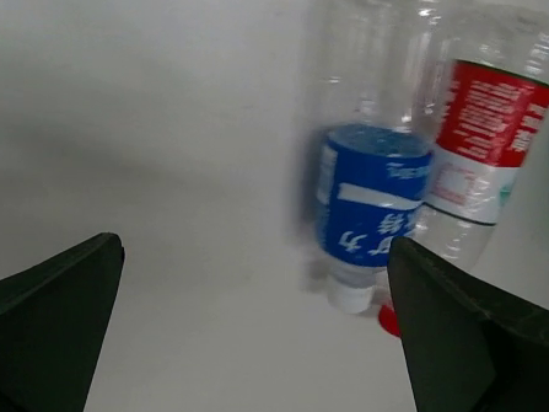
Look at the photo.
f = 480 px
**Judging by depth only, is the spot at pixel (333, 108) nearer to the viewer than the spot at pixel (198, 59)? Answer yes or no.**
No

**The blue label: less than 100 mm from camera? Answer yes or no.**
No

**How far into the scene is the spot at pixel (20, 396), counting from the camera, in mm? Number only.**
93

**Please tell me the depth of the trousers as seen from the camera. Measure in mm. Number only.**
Not in frame

